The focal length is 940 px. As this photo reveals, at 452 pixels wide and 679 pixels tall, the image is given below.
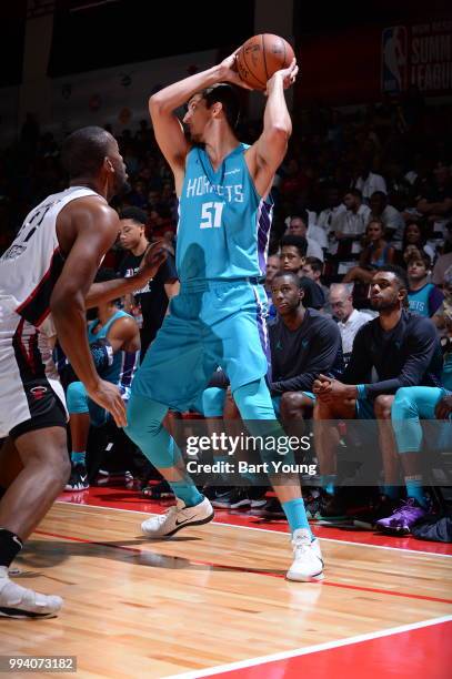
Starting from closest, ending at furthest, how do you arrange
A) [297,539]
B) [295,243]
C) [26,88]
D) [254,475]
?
[297,539] → [254,475] → [295,243] → [26,88]

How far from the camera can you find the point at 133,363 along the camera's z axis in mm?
7129

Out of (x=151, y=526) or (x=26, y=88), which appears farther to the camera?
(x=26, y=88)

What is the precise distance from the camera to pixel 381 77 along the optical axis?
1339cm

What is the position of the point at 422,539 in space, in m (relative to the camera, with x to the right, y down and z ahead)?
(1.01, 1.03, 4.85)

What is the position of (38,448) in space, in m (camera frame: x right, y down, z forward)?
(-0.62, 0.36, 3.12)

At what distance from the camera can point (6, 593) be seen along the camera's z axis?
295 centimetres

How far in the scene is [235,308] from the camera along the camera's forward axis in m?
4.11

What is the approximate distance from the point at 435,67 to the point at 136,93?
5770 millimetres

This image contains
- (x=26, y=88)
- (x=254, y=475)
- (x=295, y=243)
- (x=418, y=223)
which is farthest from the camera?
(x=26, y=88)

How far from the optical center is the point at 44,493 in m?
3.04

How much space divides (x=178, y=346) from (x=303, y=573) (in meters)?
1.16

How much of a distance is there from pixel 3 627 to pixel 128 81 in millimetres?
14630

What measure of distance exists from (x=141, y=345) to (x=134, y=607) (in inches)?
166

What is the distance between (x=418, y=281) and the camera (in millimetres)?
7332

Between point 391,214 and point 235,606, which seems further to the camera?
point 391,214

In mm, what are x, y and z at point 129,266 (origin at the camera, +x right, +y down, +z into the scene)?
(-733, -552, 7164)

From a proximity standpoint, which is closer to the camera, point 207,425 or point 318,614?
point 318,614

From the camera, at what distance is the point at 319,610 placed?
10.7ft

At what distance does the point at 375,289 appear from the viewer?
5578 millimetres

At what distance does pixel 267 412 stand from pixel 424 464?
1512 millimetres

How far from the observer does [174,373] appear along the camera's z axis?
4250 millimetres

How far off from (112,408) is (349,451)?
2.85m
